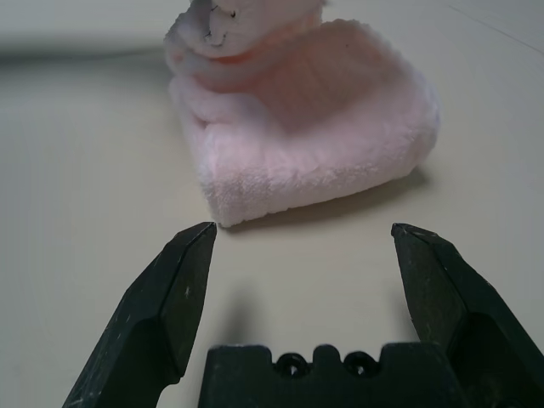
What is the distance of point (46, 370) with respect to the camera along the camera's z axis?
0.419 feet

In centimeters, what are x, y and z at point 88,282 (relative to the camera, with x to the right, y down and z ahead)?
(-8.2, 3.6, 15.3)

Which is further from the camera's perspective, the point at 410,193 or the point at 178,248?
the point at 410,193

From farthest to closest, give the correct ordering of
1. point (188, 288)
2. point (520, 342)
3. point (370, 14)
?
1. point (370, 14)
2. point (188, 288)
3. point (520, 342)

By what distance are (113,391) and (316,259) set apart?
0.394 ft

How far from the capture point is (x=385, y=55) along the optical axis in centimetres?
19.2

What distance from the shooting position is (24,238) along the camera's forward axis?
0.17 m

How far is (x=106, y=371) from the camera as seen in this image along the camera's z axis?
0.207 feet

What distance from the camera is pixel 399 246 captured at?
115 millimetres

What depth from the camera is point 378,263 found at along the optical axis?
172mm

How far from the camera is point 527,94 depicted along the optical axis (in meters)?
0.31

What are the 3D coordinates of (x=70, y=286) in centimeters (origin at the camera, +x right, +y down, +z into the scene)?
(-8.9, 3.7, 15.1)

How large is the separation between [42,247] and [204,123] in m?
0.11

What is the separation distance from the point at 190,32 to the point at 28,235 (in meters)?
0.15

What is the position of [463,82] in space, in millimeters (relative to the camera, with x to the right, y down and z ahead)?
(188, -118, 321)

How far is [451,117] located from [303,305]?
0.21 meters

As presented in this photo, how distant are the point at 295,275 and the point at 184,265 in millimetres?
83

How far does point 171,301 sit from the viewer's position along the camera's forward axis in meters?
0.08

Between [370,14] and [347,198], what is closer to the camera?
[347,198]

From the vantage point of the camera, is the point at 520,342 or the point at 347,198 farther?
the point at 347,198

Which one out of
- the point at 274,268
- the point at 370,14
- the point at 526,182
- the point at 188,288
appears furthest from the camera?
the point at 370,14

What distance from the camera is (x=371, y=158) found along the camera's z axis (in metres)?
0.17

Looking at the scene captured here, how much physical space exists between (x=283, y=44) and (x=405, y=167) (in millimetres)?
108
